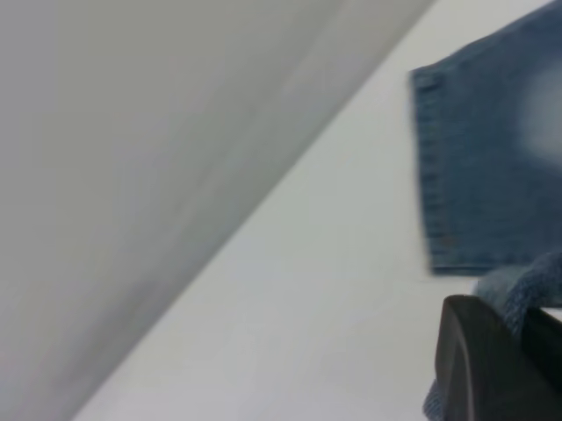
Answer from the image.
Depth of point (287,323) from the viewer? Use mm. Roughly 447 millimetres
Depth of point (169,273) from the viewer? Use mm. Roughly 564 millimetres
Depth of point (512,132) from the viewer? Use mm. Roughly 395 millimetres
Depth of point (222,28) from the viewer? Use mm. Roughly 482 millimetres
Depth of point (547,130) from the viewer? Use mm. Roughly 381 millimetres
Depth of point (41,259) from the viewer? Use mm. Roughly 515 millimetres
